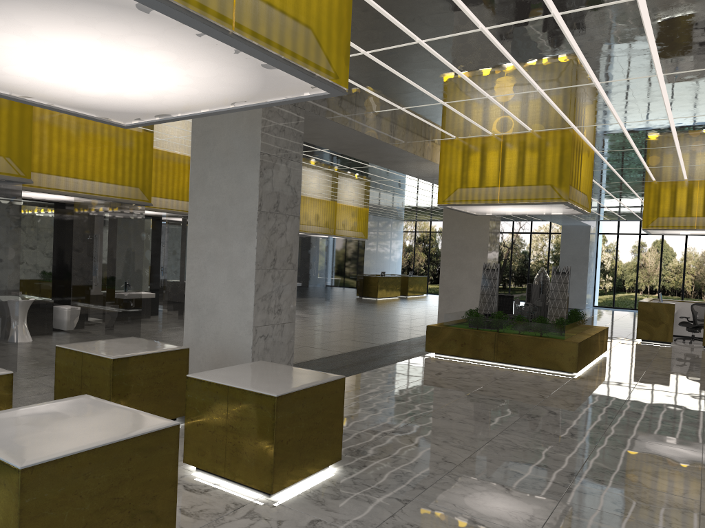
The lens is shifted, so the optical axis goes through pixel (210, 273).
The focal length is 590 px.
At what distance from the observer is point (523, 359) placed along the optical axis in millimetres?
14819

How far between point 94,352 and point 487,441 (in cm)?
590

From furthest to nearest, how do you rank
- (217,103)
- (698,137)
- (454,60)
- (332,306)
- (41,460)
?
(332,306), (698,137), (454,60), (217,103), (41,460)

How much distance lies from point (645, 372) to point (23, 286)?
16520 millimetres

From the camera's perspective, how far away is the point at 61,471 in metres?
4.10

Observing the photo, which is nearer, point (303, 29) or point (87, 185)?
point (303, 29)

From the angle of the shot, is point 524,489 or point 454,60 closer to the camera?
point 524,489

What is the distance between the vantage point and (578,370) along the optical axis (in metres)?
14.2

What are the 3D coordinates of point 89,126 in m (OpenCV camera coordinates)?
(-3.03, -3.70, 14.84)

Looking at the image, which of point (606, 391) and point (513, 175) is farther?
point (513, 175)

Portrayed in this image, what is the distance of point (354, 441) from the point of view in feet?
27.5

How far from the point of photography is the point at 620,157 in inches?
672

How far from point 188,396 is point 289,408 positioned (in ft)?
4.11

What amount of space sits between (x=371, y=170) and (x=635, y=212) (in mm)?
21183

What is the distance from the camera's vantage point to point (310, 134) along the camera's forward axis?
13191 millimetres

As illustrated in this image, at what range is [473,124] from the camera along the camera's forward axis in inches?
546

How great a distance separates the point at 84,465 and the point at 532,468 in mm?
6181

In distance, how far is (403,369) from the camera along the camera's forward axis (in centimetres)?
1411

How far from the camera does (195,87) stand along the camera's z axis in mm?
5489

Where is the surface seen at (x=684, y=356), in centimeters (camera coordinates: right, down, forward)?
(1483, 261, 1836)

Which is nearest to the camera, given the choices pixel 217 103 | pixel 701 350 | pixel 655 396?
pixel 217 103

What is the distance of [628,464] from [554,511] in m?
2.53

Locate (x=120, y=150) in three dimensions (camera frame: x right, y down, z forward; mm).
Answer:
(-2376, -3275, 15658)
